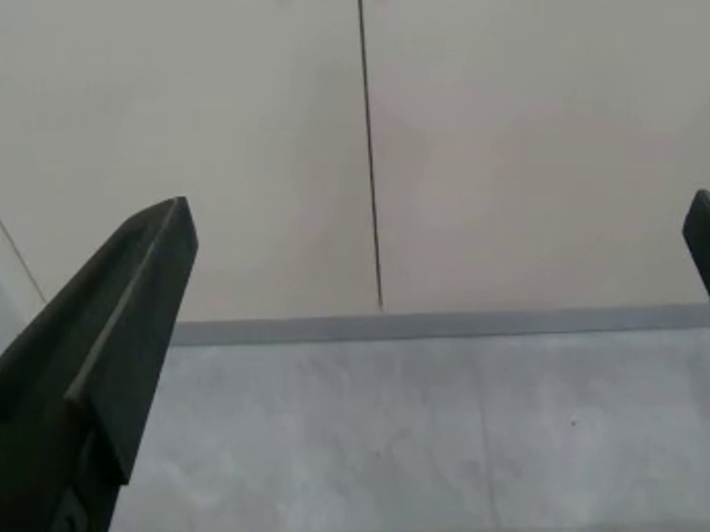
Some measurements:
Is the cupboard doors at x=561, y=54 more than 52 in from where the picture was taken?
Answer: No
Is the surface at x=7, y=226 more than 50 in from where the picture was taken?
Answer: No
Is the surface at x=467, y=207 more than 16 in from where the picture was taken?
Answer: Yes
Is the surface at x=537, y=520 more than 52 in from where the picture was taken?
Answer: No
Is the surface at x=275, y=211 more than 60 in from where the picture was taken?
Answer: No
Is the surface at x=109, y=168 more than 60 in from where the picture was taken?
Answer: No
